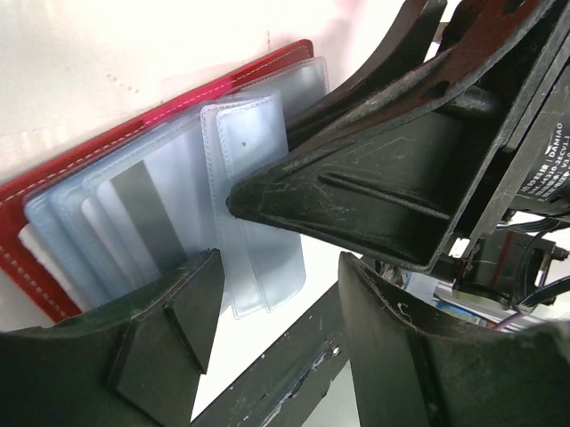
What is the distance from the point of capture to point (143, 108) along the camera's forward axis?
123 mm

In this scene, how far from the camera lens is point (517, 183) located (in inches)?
5.03

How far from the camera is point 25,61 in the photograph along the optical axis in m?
0.093

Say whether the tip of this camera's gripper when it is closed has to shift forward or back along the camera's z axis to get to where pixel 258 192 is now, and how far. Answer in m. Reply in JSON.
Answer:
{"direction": "back", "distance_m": 0.023}

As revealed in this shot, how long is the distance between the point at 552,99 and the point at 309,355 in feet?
0.829

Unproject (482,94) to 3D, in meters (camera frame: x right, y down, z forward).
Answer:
(0.063, -0.040, 0.113)

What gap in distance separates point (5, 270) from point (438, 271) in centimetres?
39.4

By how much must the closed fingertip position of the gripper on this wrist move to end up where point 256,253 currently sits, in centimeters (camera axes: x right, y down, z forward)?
(-1.0, 0.0, 0.6)

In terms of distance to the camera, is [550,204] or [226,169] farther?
[550,204]

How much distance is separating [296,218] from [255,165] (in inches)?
1.05

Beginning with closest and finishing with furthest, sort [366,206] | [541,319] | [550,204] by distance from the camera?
[366,206]
[550,204]
[541,319]

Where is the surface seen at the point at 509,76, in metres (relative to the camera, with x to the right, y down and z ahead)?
(0.071, -0.045, 0.111)

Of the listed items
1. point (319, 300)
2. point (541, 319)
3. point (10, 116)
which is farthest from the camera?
point (541, 319)

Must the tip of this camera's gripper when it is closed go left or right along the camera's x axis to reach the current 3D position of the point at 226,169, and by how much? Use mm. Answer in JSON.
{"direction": "left", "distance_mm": 19}

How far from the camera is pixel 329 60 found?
20.4 centimetres

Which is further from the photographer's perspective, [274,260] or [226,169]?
[274,260]

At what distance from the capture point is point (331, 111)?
0.154 m

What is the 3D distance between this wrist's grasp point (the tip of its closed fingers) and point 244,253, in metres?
0.015

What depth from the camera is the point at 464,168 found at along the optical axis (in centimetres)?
12.2

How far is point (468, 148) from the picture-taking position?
0.121m

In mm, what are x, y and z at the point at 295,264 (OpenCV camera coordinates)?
(3, 23, 170)

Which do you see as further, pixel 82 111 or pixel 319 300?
pixel 319 300

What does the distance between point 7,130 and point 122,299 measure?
5.6 cm

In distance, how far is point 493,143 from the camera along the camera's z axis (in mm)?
114

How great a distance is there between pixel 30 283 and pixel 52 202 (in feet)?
0.095

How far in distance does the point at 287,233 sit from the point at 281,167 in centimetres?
4.4

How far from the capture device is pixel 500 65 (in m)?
0.114
